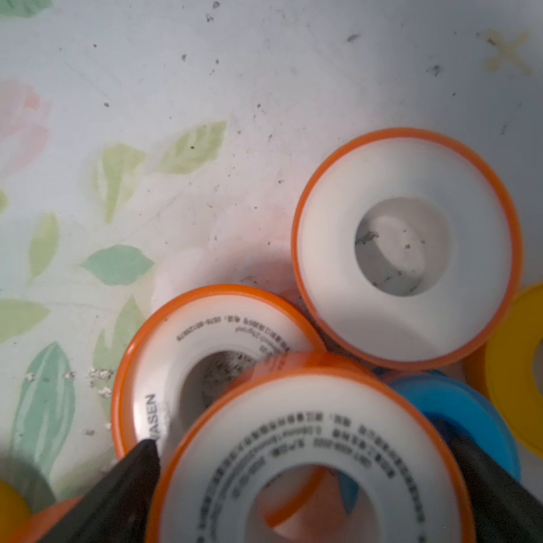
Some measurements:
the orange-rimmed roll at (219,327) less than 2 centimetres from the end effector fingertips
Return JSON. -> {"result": false}
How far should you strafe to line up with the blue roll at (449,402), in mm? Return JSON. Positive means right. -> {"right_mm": 47}
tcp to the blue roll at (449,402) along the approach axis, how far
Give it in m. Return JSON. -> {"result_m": 0.010}
